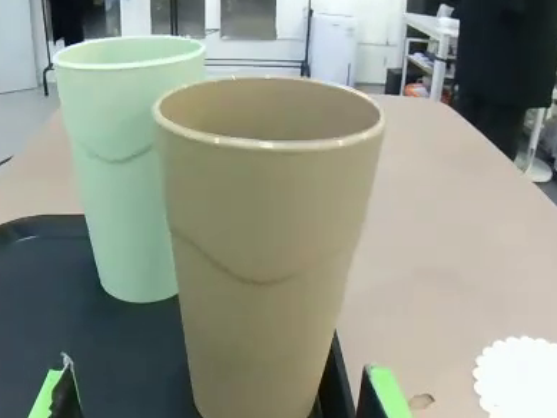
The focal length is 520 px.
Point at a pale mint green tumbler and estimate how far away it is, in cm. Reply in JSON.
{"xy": [113, 79], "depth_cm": 24.4}
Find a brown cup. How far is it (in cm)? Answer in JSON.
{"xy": [269, 158], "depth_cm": 15.1}
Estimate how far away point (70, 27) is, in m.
3.44
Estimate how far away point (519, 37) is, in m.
1.60
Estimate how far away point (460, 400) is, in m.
0.26
